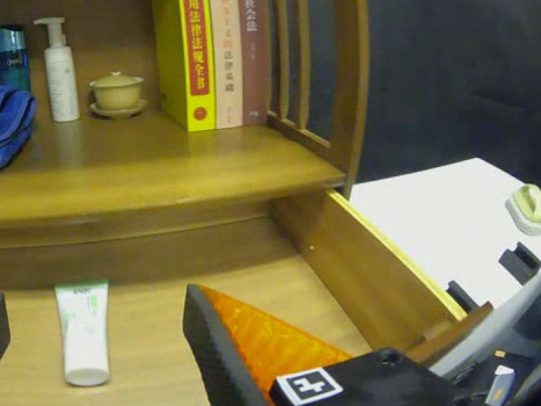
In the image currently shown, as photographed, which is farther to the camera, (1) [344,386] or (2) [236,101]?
(2) [236,101]

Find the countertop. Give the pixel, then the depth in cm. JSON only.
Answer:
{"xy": [107, 174], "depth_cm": 36.6}

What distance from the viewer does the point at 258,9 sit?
450mm

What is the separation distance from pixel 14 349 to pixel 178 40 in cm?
45.3

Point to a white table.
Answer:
[454,226]

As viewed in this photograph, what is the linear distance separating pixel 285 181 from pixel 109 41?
42.4cm

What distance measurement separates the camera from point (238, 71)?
48.0 centimetres

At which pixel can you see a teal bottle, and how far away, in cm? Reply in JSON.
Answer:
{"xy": [11, 57], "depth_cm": 41.4}

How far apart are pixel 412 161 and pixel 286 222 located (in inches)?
42.71

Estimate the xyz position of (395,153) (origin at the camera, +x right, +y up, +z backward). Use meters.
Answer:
(0.477, 0.177, -1.345)

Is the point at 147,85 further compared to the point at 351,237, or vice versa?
the point at 147,85

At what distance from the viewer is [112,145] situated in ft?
1.431

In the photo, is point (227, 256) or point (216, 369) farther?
point (227, 256)

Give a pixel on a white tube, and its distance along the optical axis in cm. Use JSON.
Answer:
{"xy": [83, 331], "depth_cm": 28.6}

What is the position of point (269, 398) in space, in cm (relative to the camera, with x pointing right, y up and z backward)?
(0.7, -5.9, -9.0)

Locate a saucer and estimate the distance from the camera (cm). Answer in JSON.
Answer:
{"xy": [118, 114], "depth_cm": 52.2}

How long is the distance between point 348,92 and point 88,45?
448 millimetres

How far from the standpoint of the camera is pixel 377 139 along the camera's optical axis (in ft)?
4.229

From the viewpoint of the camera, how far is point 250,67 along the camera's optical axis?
48.4cm

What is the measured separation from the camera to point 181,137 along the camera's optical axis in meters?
0.478

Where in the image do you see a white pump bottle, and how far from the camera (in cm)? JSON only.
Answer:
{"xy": [59, 71], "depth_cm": 47.0}

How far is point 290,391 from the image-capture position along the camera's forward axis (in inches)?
3.29

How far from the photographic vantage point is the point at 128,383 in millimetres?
271
